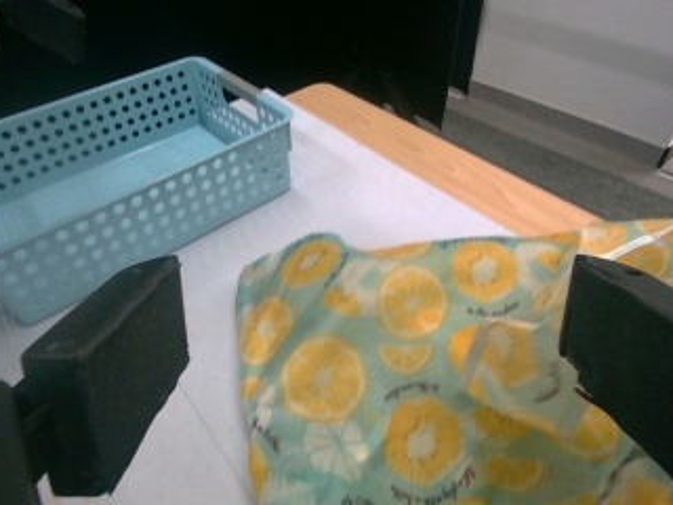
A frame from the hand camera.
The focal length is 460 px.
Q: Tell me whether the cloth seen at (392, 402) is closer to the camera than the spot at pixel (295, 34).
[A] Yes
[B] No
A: [A] Yes
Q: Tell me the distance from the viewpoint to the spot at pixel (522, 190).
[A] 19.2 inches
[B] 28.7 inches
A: [A] 19.2 inches
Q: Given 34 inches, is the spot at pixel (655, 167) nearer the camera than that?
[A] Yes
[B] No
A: [B] No
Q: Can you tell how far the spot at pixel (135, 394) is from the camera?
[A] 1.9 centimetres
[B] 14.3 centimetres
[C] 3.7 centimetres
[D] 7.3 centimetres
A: [D] 7.3 centimetres
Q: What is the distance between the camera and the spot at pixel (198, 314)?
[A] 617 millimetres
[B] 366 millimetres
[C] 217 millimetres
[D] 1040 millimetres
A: [B] 366 millimetres
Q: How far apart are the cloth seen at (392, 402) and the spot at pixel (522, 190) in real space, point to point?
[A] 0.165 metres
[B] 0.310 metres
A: [B] 0.310 metres
